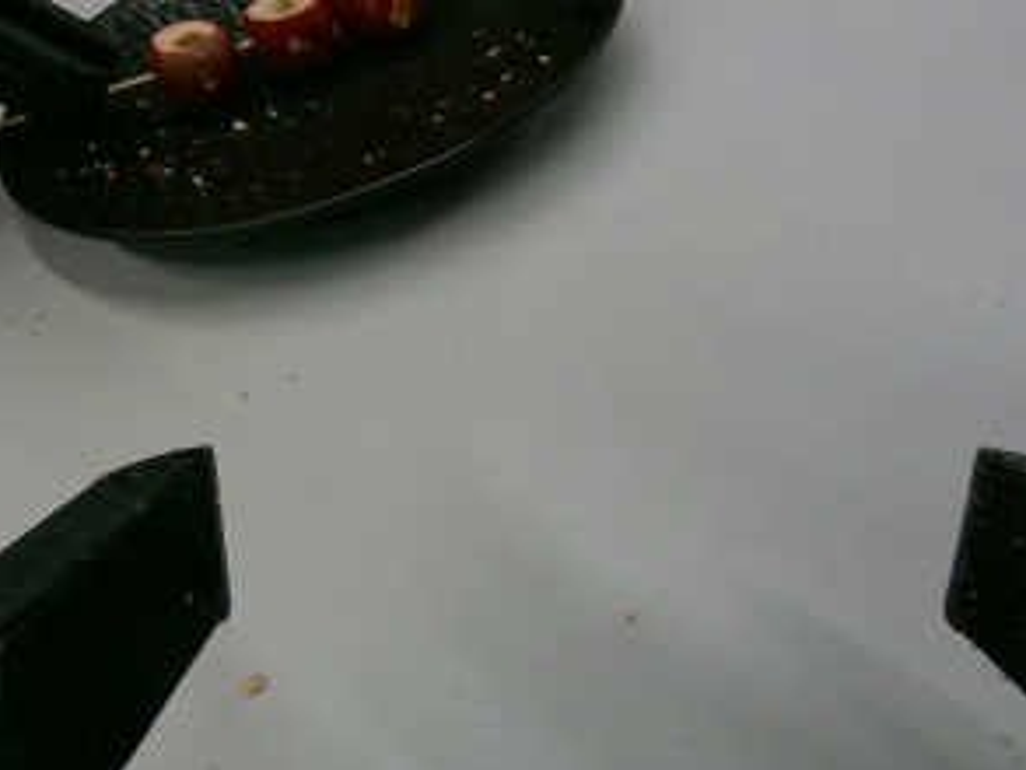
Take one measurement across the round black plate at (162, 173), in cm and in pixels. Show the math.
Actual span ≈ 16.7 cm
Edges: (29, 211), (603, 41)
Span in the image = √((603 - 29)² + (211 - 41)²) = 599 px
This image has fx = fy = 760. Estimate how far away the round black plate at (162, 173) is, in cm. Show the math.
Distance from the camera = focal length × actual span / span in the image = 760 × 16.7 / 599 = 21.2 cm
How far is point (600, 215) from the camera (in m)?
0.201
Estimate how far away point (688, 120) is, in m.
0.221
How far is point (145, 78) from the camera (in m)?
0.269
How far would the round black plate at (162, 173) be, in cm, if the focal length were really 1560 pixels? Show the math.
Distance from the camera = focal length × actual span / span in the image = 1560 × 16.7 / 599 = 43.5 cm
